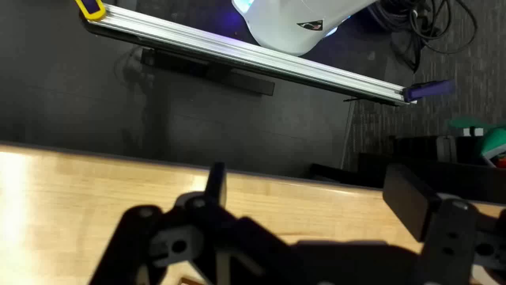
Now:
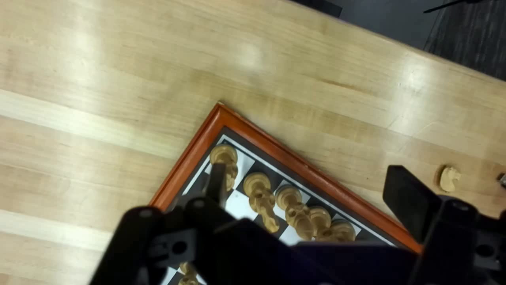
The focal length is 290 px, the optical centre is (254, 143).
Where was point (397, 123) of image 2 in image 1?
hidden
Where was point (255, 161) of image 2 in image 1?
out of view
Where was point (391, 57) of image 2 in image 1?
[327, 200]
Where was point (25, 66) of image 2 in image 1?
out of view
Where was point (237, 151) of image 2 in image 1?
out of view
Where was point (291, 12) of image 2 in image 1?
[236, 185]
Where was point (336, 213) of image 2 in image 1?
out of view
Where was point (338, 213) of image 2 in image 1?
out of view
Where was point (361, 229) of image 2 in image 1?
out of view
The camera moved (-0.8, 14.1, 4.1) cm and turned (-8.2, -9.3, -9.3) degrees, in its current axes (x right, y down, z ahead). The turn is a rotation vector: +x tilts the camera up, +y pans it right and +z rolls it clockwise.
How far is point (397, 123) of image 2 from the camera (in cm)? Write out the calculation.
Match in image 1: hidden, so can't triangulate
Estimated depth ~ 34.9 cm
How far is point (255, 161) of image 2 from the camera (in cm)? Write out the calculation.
Match in image 1: out of view, so can't triangulate
Estimated depth ~ 31.8 cm
